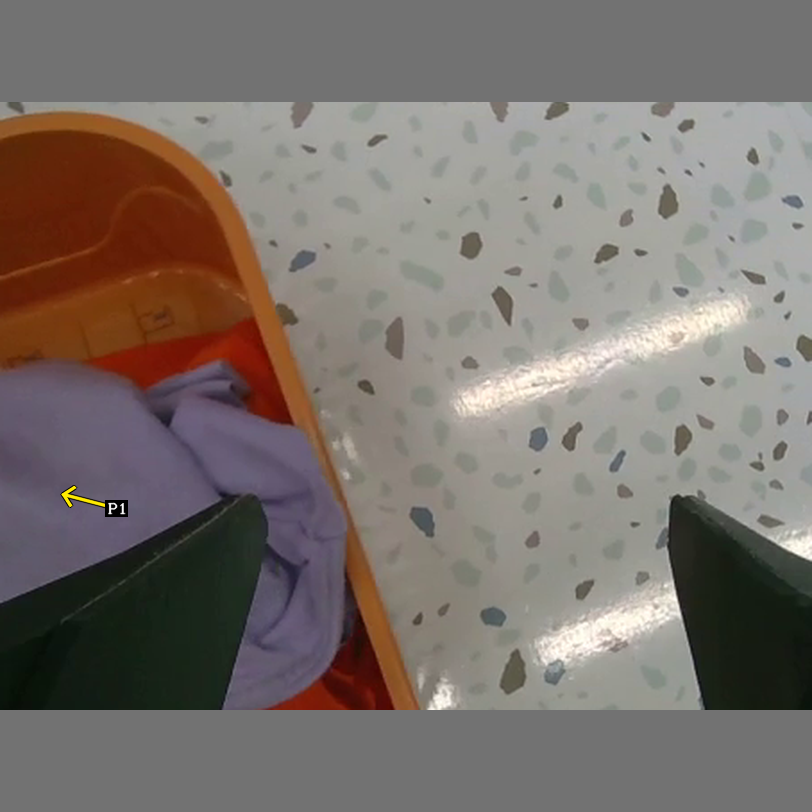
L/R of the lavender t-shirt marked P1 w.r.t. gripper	Left.
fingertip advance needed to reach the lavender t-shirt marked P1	6.2 centimetres.
